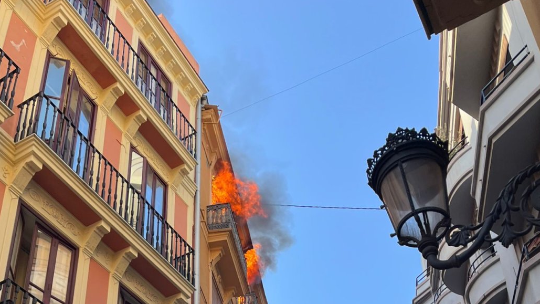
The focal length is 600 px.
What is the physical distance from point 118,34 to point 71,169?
5.39m

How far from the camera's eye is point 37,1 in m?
11.6

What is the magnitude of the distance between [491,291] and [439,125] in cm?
912

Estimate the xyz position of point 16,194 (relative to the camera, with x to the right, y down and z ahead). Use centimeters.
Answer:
(-397, 67, 942)

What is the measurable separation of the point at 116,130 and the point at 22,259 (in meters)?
4.47

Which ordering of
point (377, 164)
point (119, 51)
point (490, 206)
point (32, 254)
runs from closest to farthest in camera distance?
point (377, 164)
point (32, 254)
point (490, 206)
point (119, 51)

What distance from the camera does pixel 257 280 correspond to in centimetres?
2490

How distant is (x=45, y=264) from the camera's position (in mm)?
9620

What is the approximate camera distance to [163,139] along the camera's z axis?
47.9 feet

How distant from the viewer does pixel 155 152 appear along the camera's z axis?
14.7 metres

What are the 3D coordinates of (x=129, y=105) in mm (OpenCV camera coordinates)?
(-3165, -1054, 13621)

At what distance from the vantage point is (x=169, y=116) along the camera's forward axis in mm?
15813

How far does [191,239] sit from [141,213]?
2.72 m

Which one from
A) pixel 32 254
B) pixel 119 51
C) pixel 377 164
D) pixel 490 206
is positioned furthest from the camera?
pixel 119 51

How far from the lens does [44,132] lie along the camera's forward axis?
10120 millimetres

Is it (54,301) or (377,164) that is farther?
(54,301)

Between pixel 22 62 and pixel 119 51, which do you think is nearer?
pixel 22 62

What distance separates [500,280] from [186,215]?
7.61 m

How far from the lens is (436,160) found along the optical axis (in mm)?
4231

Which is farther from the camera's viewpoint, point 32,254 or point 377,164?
point 32,254

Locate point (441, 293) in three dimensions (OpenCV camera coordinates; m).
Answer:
(5.66, 4.67, 19.93)

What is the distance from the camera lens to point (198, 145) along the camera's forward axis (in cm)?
1665

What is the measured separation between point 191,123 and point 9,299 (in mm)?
9574
